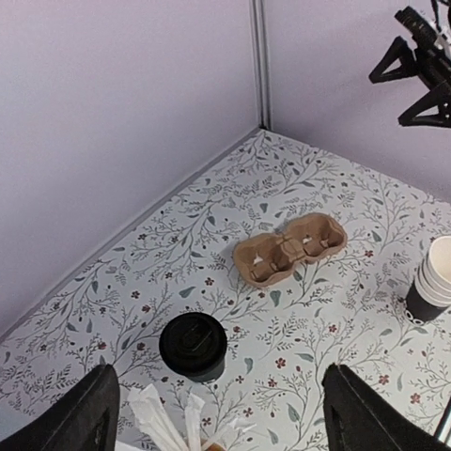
lateral offset of the lid @ 194,338 from the gripper fingers? I need it in cm.

3 left

how far ahead along the gripper direction is the lid @ 194,338
I need it in cm. Just the number.

22

